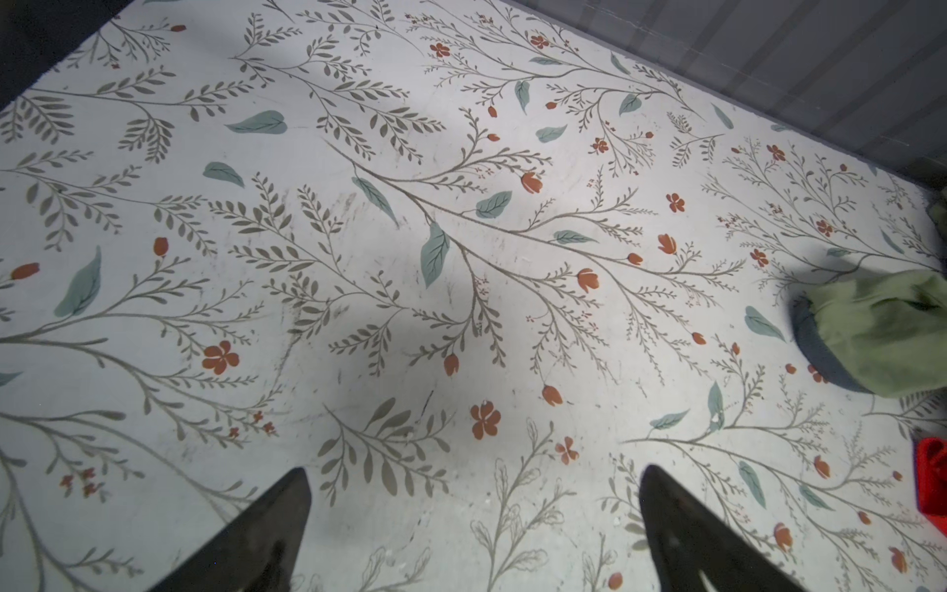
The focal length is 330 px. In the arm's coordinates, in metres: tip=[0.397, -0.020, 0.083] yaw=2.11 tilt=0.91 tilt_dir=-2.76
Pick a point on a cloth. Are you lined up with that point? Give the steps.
Cloth: at (866, 331)
Where the gripper would land if lowered straight down: (442, 478)
Offset right in the picture ≈ 0.267 m
Offset up in the picture ≈ 0.074 m
Picture right, in the arm's axes = (cos(yaw), sin(yaw)) = (cos(2.11), sin(2.11)) = (-0.513, 0.858)
Picture up, in the arm's axes = (-sin(yaw), cos(yaw)) = (-0.858, -0.513)
Move = offset right × picture right + offset up × picture up = 0.267 × (-0.513, 0.858) + 0.074 × (-0.858, -0.513) = (-0.200, 0.191) m
New position = tip + move = (0.397, -0.020) + (-0.200, 0.191) = (0.197, 0.171) m
Length of the move = √((-0.200)² + 0.191²) = 0.277 m
Lined up (within 0.02 m)? 0.277 ≥ 0.02, so no
